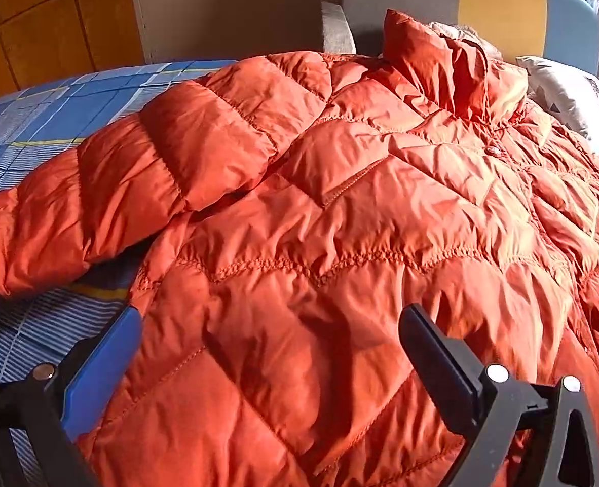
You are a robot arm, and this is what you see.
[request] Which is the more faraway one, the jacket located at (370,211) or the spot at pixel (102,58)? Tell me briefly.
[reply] The spot at pixel (102,58) is more distant.
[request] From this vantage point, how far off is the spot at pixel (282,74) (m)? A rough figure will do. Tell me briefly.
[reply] I'd estimate 0.26 meters.
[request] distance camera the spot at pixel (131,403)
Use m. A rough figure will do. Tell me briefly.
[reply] The camera is 0.10 meters from the spot at pixel (131,403).
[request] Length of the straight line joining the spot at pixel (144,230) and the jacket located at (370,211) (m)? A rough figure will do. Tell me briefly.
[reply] It's about 0.12 meters.
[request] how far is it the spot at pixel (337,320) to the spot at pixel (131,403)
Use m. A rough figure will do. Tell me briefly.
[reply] I get 0.09 meters.
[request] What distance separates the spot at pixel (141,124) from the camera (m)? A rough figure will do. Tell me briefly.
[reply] Looks like 0.22 meters.
